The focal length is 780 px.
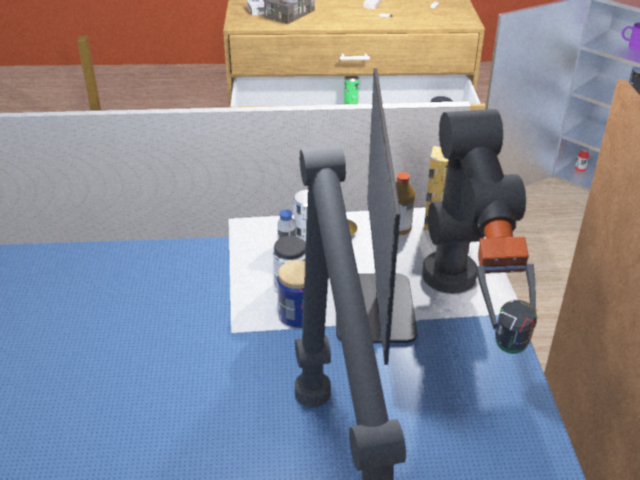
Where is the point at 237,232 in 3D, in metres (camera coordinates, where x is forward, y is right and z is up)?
(1.929, -0.203, 0.018)

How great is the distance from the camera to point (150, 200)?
224.3cm

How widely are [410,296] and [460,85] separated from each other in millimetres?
1429

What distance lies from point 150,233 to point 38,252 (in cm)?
48.3

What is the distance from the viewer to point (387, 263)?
135.6 centimetres

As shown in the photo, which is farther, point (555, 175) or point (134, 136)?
point (555, 175)

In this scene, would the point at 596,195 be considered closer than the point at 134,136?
Yes

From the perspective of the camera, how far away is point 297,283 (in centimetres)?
158.4

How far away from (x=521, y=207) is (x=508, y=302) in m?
0.241

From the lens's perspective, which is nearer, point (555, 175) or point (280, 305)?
point (280, 305)

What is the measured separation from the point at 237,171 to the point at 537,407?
1090mm

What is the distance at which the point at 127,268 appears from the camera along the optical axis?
1.816 meters

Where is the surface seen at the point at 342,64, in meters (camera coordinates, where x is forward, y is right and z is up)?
(2.777, 0.080, 0.621)

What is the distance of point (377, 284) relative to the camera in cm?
156.4

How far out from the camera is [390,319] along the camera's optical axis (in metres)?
1.362

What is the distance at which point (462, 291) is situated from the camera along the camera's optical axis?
68.64 inches

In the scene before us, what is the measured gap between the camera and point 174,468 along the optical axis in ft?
4.500
